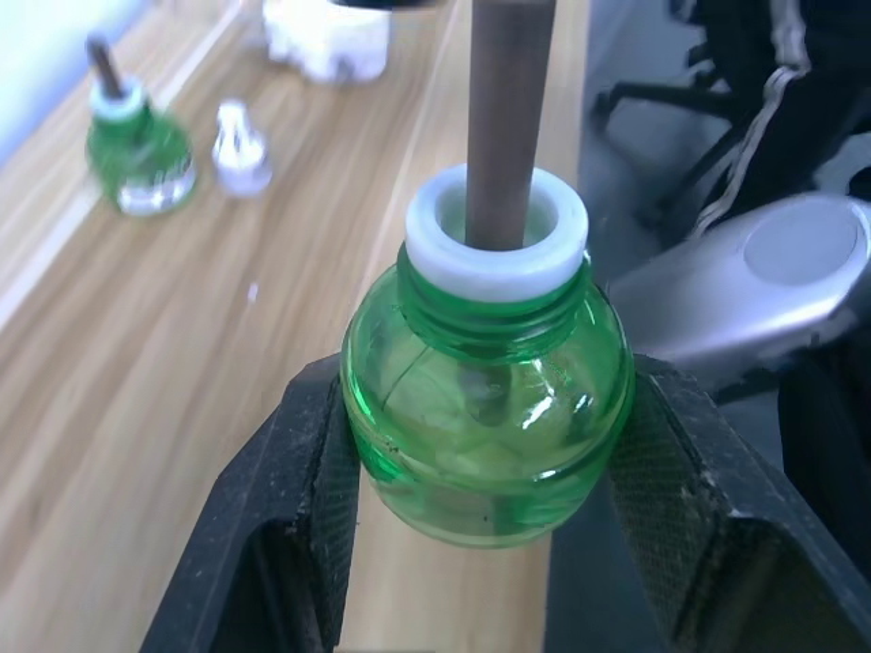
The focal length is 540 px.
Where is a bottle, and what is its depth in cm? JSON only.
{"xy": [487, 373], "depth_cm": 6.7}
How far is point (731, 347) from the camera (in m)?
0.318
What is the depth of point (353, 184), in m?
0.294
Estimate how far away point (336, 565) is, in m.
0.068
